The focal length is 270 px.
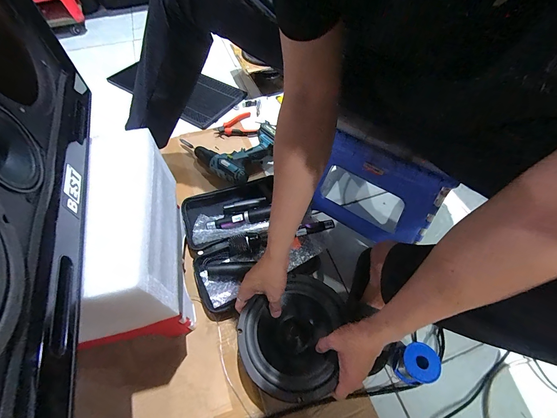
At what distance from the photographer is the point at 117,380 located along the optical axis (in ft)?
1.628

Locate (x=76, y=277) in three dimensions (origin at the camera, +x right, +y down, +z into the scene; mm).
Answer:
(-236, 79, 315)

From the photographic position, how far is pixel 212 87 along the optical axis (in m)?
0.972

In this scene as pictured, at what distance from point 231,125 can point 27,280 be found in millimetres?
749

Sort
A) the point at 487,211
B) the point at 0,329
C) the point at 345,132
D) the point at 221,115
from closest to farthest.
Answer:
the point at 0,329
the point at 487,211
the point at 345,132
the point at 221,115

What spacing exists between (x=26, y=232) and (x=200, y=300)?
0.379 m

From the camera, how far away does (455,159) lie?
0.406 meters

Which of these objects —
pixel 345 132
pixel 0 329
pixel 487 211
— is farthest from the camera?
pixel 345 132

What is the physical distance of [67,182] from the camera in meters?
0.354

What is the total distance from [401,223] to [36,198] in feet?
1.908

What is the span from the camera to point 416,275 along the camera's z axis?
35.9cm

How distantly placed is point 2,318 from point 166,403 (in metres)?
0.385

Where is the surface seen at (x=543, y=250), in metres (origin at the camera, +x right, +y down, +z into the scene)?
(0.232, 0.037, 0.236)

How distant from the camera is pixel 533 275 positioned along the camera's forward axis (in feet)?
0.818

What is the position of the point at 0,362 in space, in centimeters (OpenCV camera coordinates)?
(-21.9, 12.1, 21.3)

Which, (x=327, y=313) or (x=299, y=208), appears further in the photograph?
(x=327, y=313)

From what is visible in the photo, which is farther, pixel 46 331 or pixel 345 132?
pixel 345 132

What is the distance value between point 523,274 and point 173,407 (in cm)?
57.4

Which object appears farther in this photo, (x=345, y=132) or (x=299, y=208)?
(x=345, y=132)

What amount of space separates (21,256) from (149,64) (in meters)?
0.477

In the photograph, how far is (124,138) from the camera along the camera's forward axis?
55.05 inches

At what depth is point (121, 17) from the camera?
4.785 ft

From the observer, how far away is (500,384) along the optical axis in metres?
0.515
